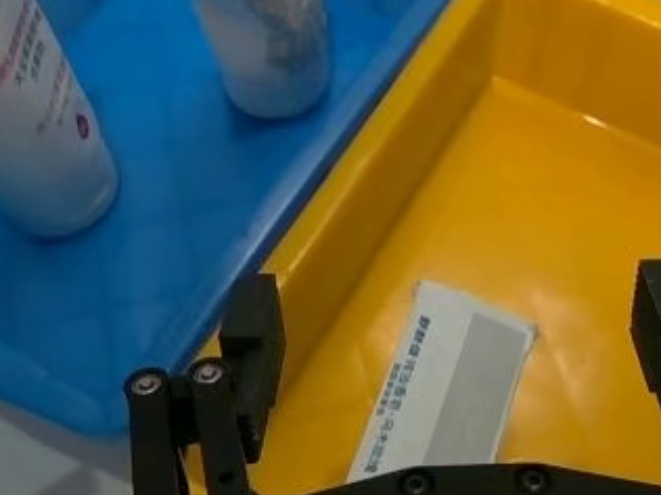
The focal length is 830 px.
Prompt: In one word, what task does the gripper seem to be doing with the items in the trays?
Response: Sorting

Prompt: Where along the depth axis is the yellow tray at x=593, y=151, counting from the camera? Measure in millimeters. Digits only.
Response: 342

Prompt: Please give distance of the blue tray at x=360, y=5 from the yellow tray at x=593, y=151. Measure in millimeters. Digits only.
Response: 128

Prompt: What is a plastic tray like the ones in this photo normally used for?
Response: It is normally used for holding or carrying items together.

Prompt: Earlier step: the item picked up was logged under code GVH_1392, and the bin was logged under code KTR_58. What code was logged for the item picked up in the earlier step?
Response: The item picked up was logged under code GVH_1392.

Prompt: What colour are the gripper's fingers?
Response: Black

